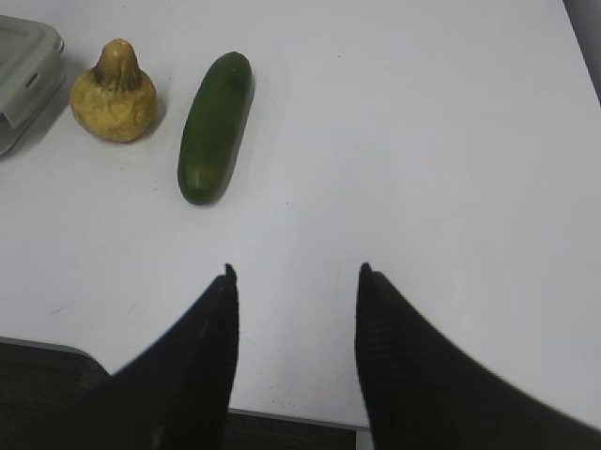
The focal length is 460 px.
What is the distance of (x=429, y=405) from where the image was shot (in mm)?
66

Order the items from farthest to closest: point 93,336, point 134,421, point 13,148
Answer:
point 13,148, point 93,336, point 134,421

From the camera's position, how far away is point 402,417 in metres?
0.08

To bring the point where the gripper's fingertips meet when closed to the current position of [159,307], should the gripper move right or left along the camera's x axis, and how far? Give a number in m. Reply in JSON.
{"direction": "left", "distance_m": 0.106}

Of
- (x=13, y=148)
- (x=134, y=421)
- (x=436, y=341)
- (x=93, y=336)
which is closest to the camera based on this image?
(x=134, y=421)

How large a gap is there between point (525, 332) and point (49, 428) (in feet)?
1.17

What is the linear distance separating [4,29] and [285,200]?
11.70 inches

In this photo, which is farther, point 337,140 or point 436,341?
point 337,140

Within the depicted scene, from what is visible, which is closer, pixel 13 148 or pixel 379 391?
pixel 379 391

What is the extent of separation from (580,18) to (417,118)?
0.31 metres

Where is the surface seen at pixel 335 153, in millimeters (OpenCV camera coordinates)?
(32, -52, 440)

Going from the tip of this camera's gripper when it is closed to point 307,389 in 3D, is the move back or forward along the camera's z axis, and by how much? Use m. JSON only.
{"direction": "forward", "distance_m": 0.197}

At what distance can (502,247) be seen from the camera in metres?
0.39

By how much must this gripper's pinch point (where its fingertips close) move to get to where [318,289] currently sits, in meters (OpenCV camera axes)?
(0.014, 0.038, 0.239)

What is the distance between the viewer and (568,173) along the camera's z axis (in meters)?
0.44

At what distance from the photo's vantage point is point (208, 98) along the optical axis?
41.1 centimetres

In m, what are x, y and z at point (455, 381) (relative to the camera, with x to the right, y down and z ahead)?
(0.024, 0.027, 0.072)

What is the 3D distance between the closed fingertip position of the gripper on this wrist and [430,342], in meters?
0.04

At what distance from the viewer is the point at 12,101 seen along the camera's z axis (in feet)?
1.25

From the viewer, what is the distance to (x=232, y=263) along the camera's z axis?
0.37 m

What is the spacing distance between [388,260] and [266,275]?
0.330 ft

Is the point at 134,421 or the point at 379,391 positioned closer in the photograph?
the point at 134,421

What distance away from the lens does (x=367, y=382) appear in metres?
0.11

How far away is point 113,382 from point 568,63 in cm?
60.3

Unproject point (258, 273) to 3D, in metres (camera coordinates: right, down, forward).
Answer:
(-0.035, 0.052, 0.365)

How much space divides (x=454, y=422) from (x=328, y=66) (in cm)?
48.6

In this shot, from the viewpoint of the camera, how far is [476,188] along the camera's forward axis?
424mm
